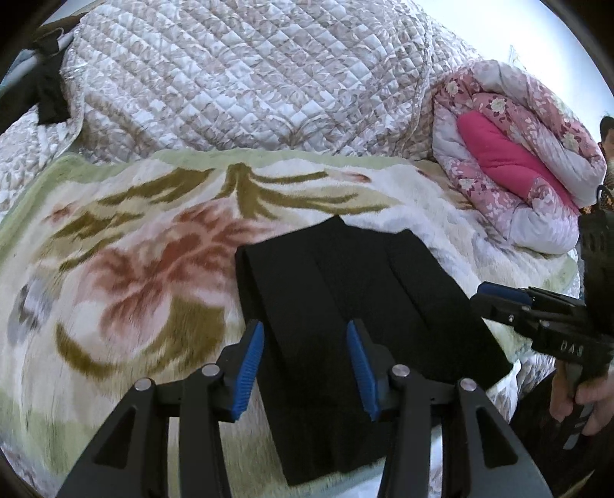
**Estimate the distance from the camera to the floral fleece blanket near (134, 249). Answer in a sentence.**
In camera coordinates, the floral fleece blanket near (134, 249) has a depth of 21.3cm.

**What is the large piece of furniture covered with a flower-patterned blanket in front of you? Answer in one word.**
Bed

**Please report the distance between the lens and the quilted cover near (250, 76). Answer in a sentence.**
From the lens, the quilted cover near (250, 76) is about 33.9cm away.

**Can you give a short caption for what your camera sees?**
Black cloth lies on a floral blanket on a bed, with gripper fingers reaching in from the edges.

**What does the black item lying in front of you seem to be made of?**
It seems to be made of soft fabric.

